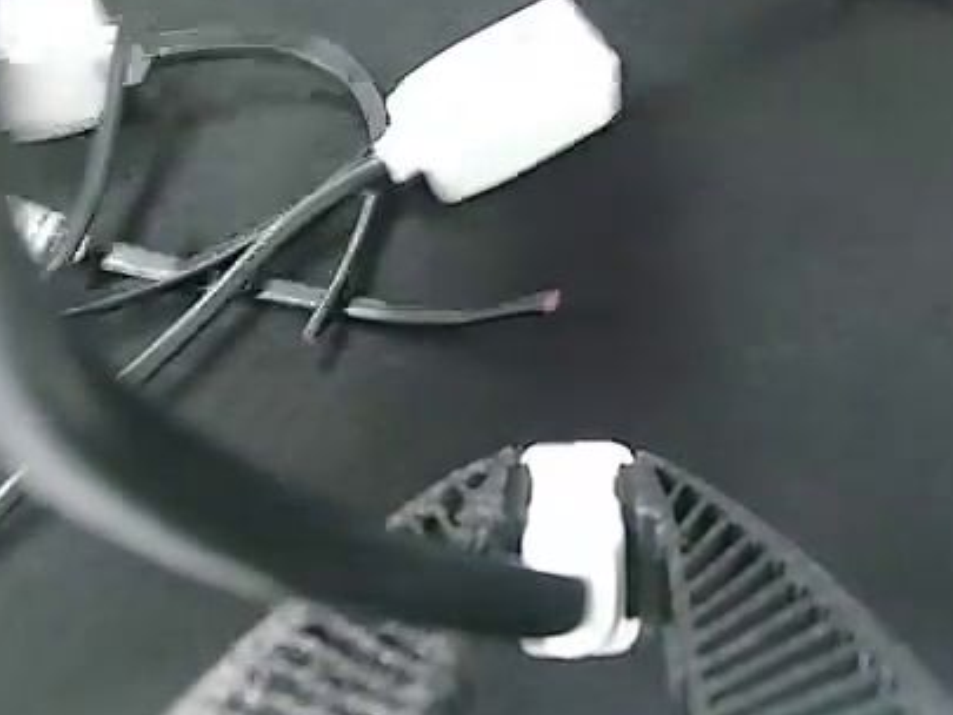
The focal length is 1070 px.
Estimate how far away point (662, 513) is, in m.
0.11
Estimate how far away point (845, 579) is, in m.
0.21
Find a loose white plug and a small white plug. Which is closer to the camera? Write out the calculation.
Loose white plug: pixel (502, 97), depth ≈ 24.5 cm
Small white plug: pixel (582, 556), depth ≈ 11.4 cm
Compare the depths: 11.4 < 24.5
Answer: small white plug
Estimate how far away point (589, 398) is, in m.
0.23
